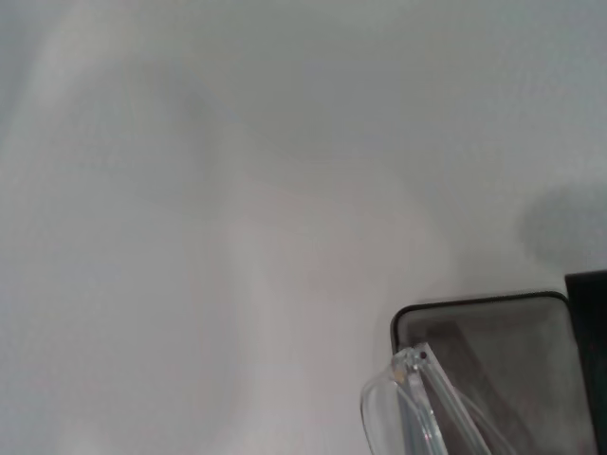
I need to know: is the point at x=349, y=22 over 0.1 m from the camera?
yes
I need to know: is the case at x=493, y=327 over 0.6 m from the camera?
no
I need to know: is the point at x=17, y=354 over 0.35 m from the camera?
no
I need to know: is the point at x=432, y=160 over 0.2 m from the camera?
yes
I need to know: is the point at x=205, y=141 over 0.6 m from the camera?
no
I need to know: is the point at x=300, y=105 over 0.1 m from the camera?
yes
